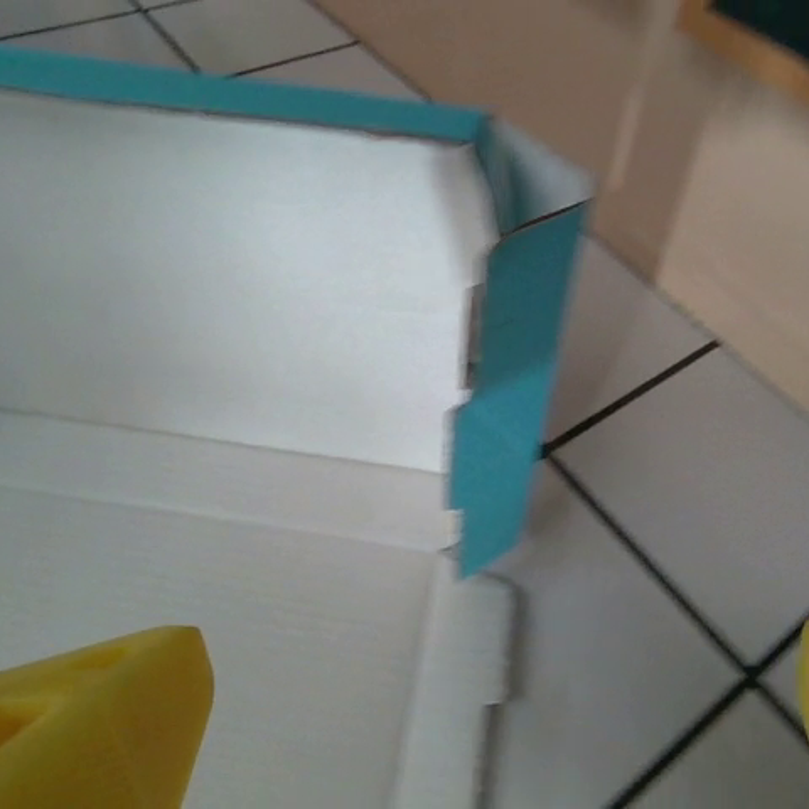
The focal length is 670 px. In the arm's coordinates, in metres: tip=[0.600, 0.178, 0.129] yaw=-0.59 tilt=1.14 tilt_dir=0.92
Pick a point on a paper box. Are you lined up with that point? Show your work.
Paper box: at (255, 316)
Spot straight below the gripper: (446, 793)
Error right in the image ~ -0.060 m
Error up in the image ~ 0.102 m
Image right, in the arm's axes = (cos(yaw), sin(yaw)) = (cos(-0.59), sin(-0.59)) = (0.831, -0.556)
Image up, in the arm's axes = (-sin(yaw), cos(yaw)) = (0.556, 0.831)
Move = error right * image right + error up * image up = -0.060 * (0.831, -0.556) + 0.102 * (0.556, 0.831) = (0.007, 0.118) m
New position = tip + move = (0.600, 0.178) + (0.007, 0.118) = (0.607, 0.296) m
Length of the move = sqrt(0.007**2 + 0.118**2) = 0.118 m
Lined up (within 0.02 m)? 0.118 >= 0.02, so no
